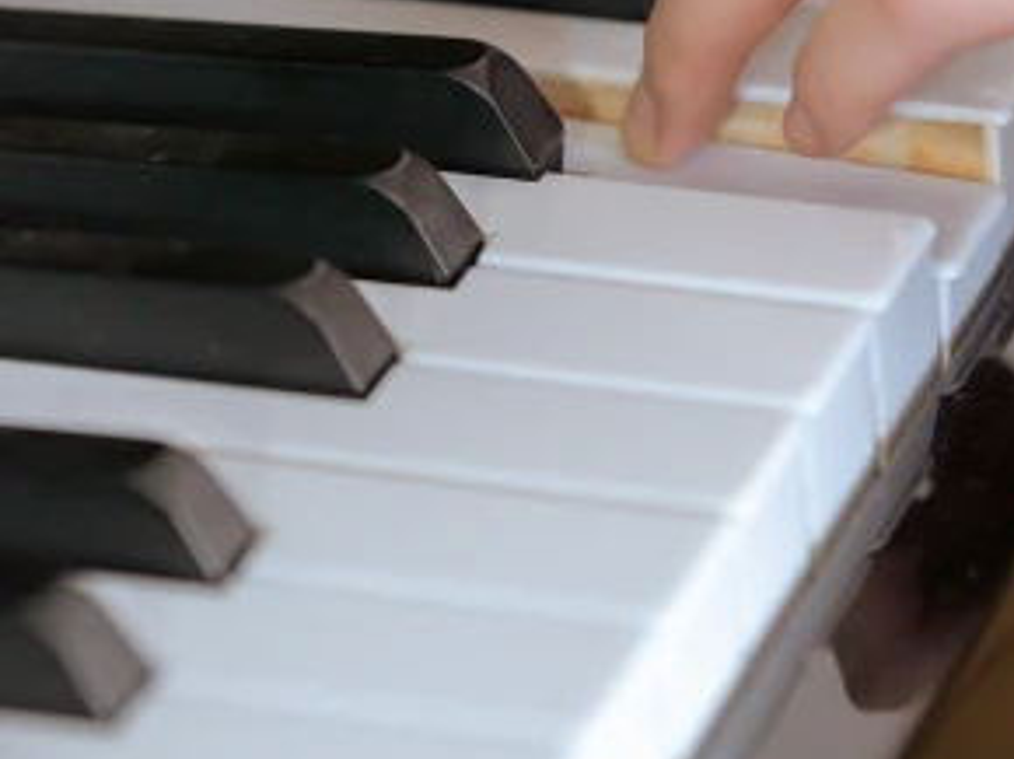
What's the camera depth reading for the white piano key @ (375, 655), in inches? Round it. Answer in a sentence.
The depth of the white piano key @ (375, 655) is 20 in.

